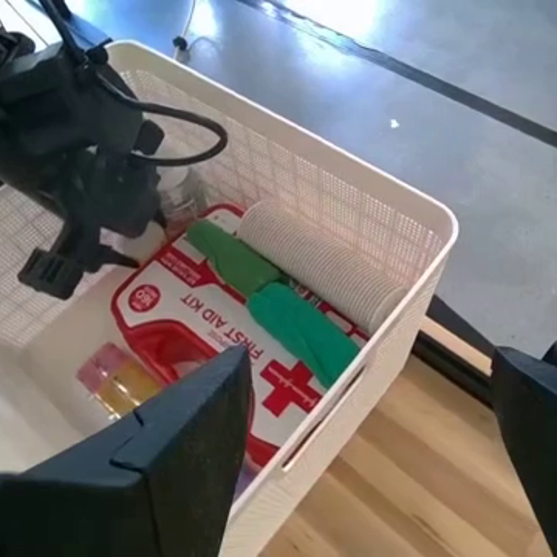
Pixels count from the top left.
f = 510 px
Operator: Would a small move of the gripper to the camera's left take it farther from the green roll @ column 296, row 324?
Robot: No
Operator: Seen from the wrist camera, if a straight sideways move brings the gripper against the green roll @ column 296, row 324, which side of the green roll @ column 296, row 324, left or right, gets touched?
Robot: Right
